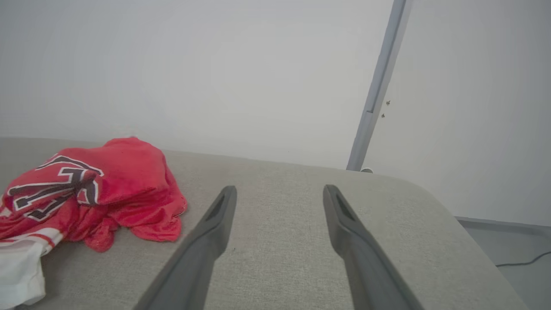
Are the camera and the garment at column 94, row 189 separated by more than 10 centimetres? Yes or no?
Yes.
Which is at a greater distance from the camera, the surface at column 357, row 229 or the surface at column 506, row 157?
The surface at column 506, row 157.
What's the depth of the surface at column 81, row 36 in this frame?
Roughly 51 centimetres.
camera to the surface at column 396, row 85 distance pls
Roughly 60 centimetres.
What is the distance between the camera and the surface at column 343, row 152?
Roughly 65 centimetres.
